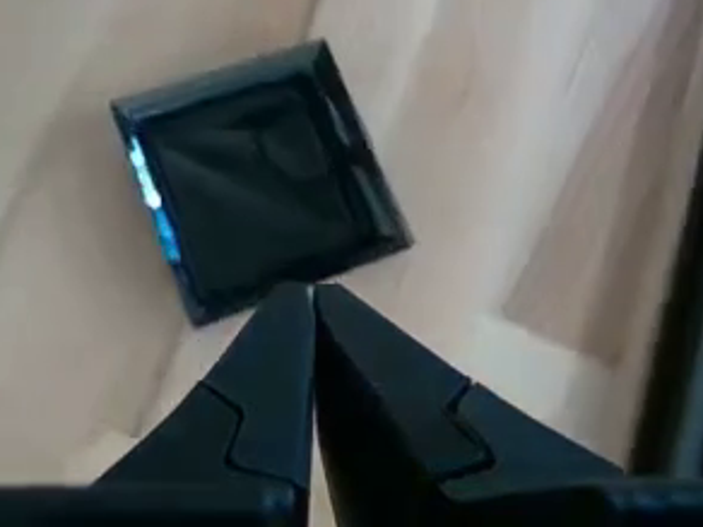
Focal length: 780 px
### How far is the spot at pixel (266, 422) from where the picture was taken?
~6.8cm

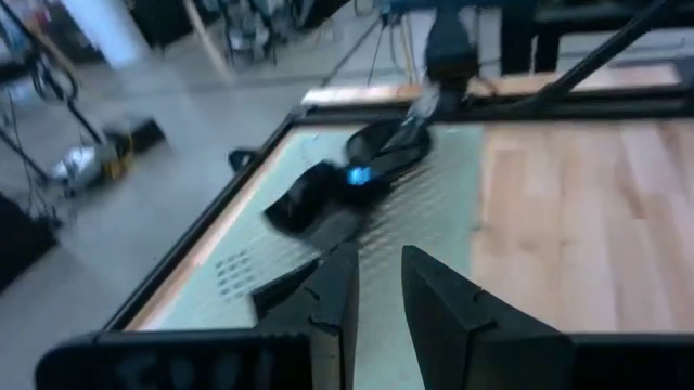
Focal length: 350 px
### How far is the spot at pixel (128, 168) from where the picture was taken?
~281.4cm

